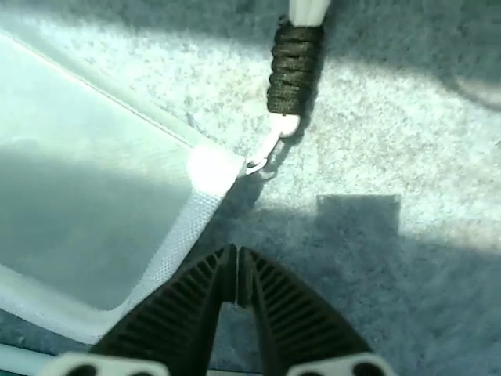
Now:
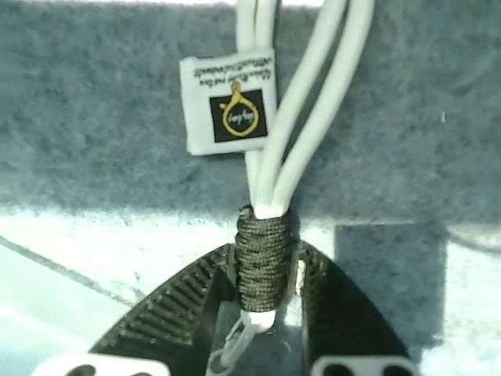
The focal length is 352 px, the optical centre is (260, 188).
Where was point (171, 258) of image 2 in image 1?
[219, 86]
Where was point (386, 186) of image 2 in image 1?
[415, 34]
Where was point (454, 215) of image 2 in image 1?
[465, 69]
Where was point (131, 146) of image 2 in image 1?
out of view
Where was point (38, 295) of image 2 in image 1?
[95, 110]
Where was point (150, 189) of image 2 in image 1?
[207, 14]
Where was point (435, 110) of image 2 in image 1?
out of view
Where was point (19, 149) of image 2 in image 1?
out of view
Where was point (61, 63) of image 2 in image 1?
out of view
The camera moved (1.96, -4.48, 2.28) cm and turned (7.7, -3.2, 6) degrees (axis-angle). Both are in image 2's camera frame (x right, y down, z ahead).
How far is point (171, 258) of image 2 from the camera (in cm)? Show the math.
Match in image 1: (219, 86)
Lens distortion: small
Corrected for the turn = (219, 86) rotated by (-7.7, 3.2, -6) degrees = (232, 140)
Parallax in y = 140 - 258 = -118 px
Pixels from centre = 140 - 188 = -48 px
Depth = (focal length × move down - pixels from centre × move ahead) / parallax = (352 × (-4.48) - (-48) × 2.28) / (-118) = (-1576.96 - (-109.44)) / (-118) = -1467.52 / (-118) = 12.4 cm
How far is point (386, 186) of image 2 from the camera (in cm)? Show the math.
Match in image 1: (415, 34)
Lens distortion: small
Corrected for the turn = (415, 34) rotated by (-7.7, 3.2, -6) degrees = (416, 69)
Parallax in y = 69 - 186 = -117 px
Pixels from centre = 69 - 188 = -119 px
Depth = (focal length × move down - pixels from centre × move ahead) / parallax = (352 × (-4.48) - (-119) × 2.28) / (-117) = (-1576.96 - (-271.32)) / (-117) = -1305.64 / (-117) = 11.2 cm
